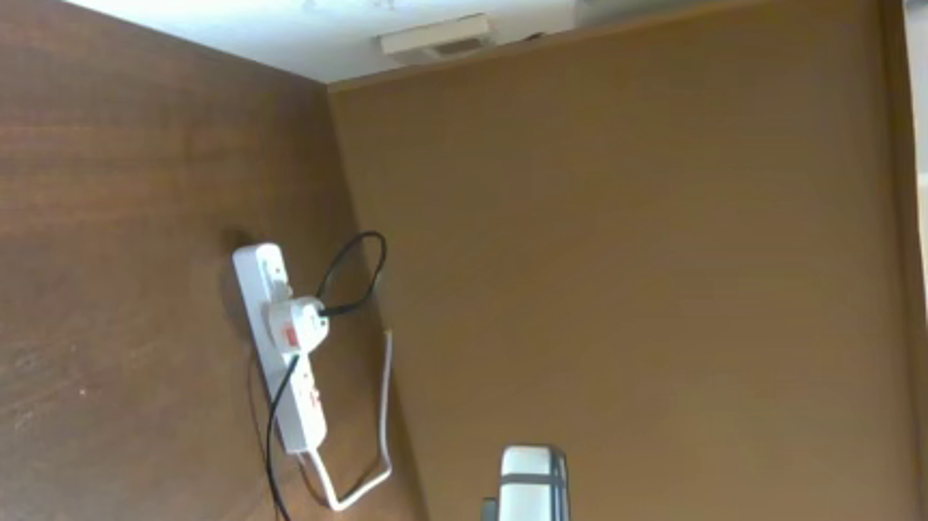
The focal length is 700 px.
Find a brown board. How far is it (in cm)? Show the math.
Position in the image: (634, 181)
Edge pixels: (383, 311), (919, 263)
Size in pixels = √((919 − 383)² + (311 − 263)²) = 538 px
Physical size ≈ 76.8 cm
Depth = focal length × physical size ÷ size in pixels = 700 × 76.8 ÷ 538 = 99.9 cm
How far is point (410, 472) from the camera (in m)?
1.090
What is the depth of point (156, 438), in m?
0.494
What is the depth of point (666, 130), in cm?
95.8
